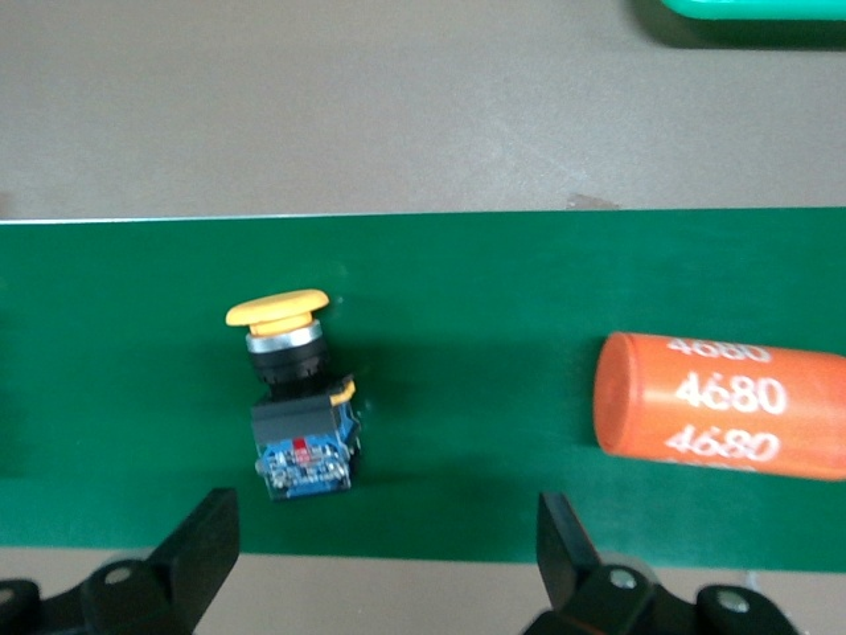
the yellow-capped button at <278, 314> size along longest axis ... 38 mm.
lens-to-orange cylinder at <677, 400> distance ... 166 mm.
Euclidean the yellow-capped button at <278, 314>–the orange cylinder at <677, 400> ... 142 mm.
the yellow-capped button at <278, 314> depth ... 191 mm.
